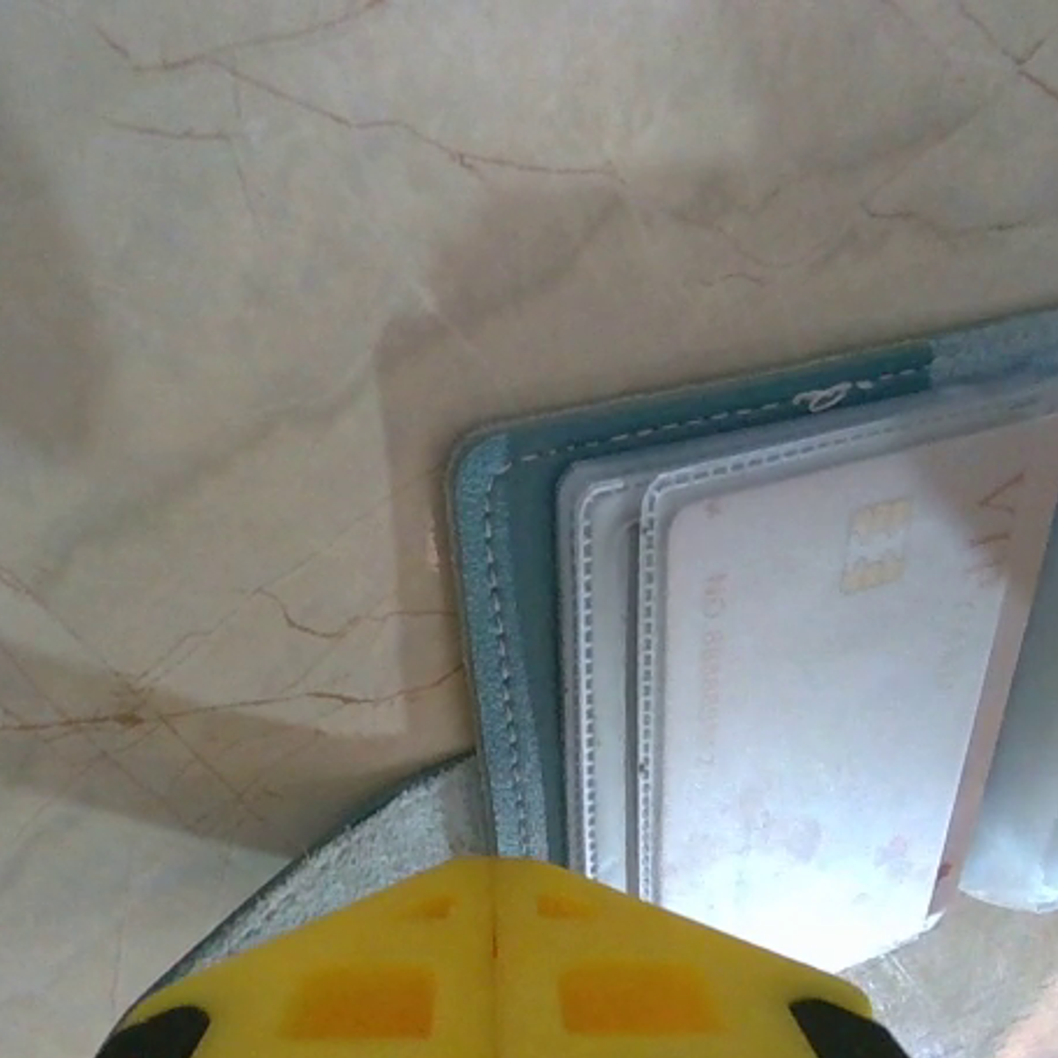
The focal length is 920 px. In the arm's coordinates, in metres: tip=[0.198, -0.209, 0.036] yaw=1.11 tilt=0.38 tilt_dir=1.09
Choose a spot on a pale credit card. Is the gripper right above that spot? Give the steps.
Pale credit card: at (838, 675)
Spot straight below the gripper: (429, 784)
Offset right in the picture ≈ 0.050 m
Offset up in the picture ≈ 0.009 m
Picture right, in the arm's axes = (cos(yaw), sin(yaw)) = (cos(1.11), sin(1.11)) = (0.445, 0.896)
Picture up, in the arm's axes = (-sin(yaw), cos(yaw)) = (-0.896, 0.445)
Move = offset right × picture right + offset up × picture up = 0.050 × (0.445, 0.896) + 0.009 × (-0.896, 0.445) = (0.014, 0.049) m
Goal = tip + move = (0.198, -0.209) + (0.014, 0.049) = (0.212, -0.160) m
Length of the move = √(0.014² + 0.049²) = 0.051 m
Lined up (within 0.02 m)? 0.051 ≥ 0.02, so no
